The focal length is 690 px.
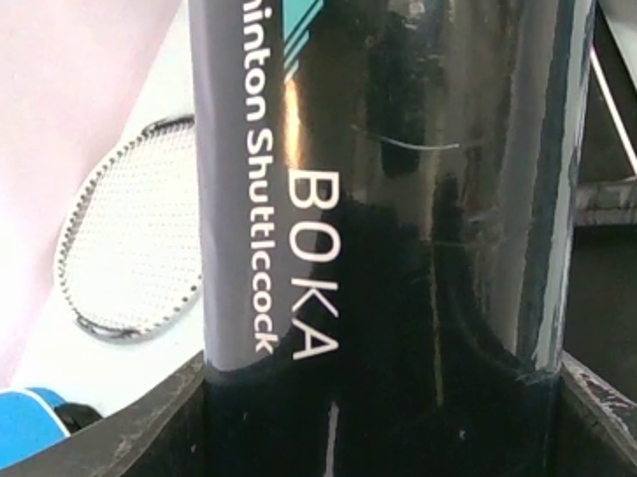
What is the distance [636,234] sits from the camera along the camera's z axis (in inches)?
11.86

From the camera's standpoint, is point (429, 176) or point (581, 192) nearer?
point (429, 176)

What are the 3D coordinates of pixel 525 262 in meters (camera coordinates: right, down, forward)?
(0.030, 0.003, 0.097)

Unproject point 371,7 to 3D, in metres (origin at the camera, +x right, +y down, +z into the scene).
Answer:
(0.007, -0.029, 0.087)

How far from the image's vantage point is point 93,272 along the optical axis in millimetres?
618

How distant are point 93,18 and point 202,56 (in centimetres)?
61.5

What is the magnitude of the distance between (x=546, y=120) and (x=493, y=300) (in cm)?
2.6

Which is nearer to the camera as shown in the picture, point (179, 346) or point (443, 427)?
point (443, 427)

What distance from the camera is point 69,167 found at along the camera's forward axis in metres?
0.671

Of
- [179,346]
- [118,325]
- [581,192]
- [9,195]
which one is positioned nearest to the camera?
[581,192]

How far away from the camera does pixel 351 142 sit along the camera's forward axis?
0.296 ft

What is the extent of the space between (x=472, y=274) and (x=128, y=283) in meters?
0.511

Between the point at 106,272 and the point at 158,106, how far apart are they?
0.163 m

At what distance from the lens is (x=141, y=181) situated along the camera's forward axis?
2.034 feet

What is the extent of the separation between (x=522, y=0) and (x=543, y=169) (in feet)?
0.075

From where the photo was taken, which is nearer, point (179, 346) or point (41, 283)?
point (179, 346)

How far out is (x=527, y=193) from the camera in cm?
9.5

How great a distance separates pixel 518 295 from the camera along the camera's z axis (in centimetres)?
9.7

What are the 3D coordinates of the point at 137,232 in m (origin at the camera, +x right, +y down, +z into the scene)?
(-0.149, -0.004, 0.595)

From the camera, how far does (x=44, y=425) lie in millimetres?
542

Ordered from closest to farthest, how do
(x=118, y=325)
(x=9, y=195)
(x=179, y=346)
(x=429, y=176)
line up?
(x=429, y=176)
(x=179, y=346)
(x=118, y=325)
(x=9, y=195)

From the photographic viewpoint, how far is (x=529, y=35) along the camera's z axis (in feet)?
0.295

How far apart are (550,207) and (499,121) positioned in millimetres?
17
